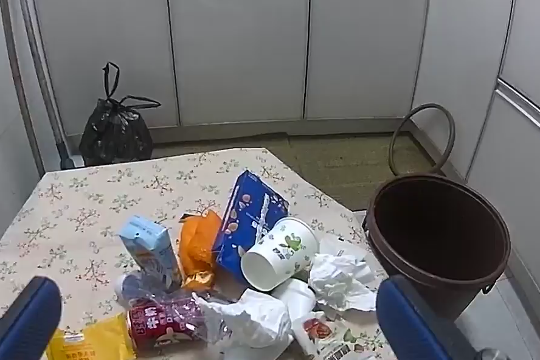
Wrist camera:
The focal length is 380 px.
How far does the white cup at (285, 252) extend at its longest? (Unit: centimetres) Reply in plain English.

9.8 centimeters, roughly.

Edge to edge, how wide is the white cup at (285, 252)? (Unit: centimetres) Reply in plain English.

Somewhere near 5.7 centimeters.

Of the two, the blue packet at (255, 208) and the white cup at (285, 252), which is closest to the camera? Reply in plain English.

The white cup, I think.

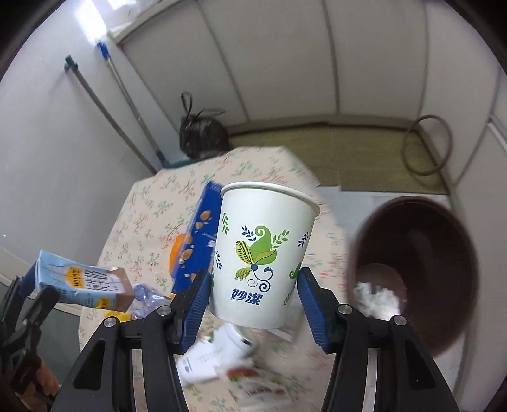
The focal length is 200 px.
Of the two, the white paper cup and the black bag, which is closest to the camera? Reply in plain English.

The white paper cup, I think.

